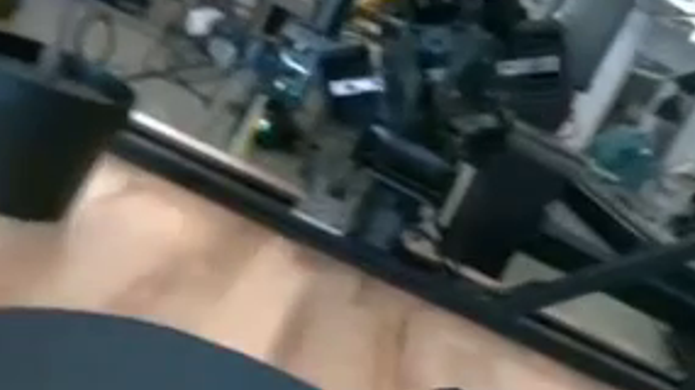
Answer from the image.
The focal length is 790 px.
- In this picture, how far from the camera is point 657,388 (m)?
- 0.561m.
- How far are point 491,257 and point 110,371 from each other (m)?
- 0.426m.
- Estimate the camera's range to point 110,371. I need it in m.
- 0.335m.
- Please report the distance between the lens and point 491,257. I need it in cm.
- 69.4cm.
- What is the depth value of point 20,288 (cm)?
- 37.0cm.
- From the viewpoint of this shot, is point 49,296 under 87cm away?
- Yes.
